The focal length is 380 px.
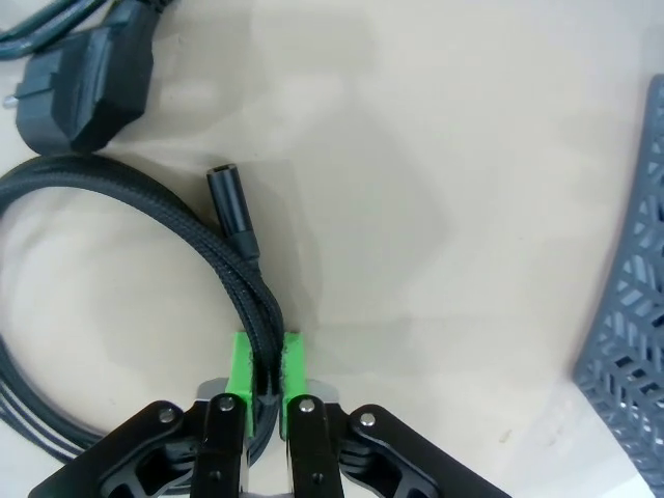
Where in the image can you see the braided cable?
(240, 272)

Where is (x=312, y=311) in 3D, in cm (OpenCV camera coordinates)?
(-0.8, 2.1, 15.2)

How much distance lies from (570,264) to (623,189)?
0.173ft

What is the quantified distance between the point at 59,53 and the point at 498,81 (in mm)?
152

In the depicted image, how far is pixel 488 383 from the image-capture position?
0.604 ft

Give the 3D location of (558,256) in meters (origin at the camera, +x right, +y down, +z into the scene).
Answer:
(0.111, -0.001, 0.163)

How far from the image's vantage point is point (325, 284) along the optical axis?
0.15 meters

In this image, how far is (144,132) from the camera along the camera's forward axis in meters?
0.12

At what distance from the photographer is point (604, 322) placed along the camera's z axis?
176 mm

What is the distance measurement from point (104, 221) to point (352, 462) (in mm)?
120

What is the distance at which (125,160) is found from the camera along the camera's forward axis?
0.390ft

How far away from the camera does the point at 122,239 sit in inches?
5.06

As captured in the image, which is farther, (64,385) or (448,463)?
(64,385)

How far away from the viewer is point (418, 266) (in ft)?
0.50

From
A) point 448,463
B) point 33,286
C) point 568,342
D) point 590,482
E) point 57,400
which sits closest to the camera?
point 448,463

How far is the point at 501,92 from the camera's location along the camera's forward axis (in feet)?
0.43

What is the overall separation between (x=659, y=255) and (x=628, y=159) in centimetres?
5.3

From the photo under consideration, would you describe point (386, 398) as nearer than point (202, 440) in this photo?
No
